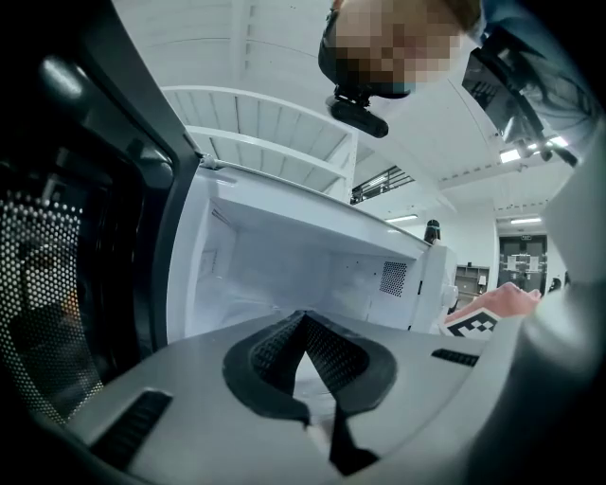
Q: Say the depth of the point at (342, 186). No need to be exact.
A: About 0.94 m
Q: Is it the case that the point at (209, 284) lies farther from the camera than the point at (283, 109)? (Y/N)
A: N
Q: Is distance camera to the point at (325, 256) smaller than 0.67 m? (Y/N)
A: Y
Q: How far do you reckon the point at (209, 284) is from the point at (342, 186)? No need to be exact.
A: About 0.96 m
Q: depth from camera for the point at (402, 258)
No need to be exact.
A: About 0.20 m
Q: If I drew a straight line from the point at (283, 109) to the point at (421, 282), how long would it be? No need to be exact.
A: About 1.27 m
